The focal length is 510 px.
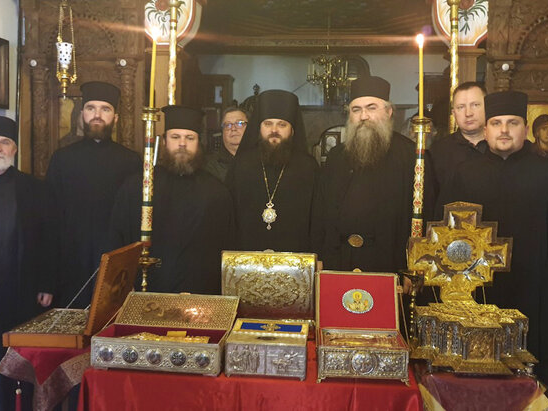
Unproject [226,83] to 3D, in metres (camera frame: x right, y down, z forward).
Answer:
(-0.50, -1.28, 5.38)

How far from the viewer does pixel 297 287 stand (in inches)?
110

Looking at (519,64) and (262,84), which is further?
(262,84)

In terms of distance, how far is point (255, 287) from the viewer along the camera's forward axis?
2812 millimetres

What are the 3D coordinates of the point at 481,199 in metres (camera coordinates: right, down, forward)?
(1.47, -0.04, 3.60)

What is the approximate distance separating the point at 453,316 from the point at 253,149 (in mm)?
2030

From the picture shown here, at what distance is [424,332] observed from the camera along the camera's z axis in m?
2.40

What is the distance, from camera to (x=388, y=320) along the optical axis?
2.50 meters

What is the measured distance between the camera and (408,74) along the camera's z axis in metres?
5.60

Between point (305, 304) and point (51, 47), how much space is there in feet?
10.5

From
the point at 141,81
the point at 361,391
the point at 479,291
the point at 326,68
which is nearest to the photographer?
the point at 361,391

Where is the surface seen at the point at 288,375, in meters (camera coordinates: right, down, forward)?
(0.06, 0.74, 2.23)

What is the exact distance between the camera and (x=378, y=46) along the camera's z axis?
5282mm

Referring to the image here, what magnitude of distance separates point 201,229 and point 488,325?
2065 millimetres

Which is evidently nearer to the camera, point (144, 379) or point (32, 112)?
point (144, 379)

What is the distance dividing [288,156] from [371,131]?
2.05 feet

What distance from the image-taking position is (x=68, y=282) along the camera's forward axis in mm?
4074

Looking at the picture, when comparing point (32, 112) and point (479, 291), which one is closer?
point (479, 291)

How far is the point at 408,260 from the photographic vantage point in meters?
2.61

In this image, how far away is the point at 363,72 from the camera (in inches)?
218

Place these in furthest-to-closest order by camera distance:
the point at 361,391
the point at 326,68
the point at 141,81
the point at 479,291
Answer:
1. the point at 326,68
2. the point at 141,81
3. the point at 479,291
4. the point at 361,391

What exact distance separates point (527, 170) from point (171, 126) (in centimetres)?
254

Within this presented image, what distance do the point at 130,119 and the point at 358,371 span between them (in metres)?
2.98
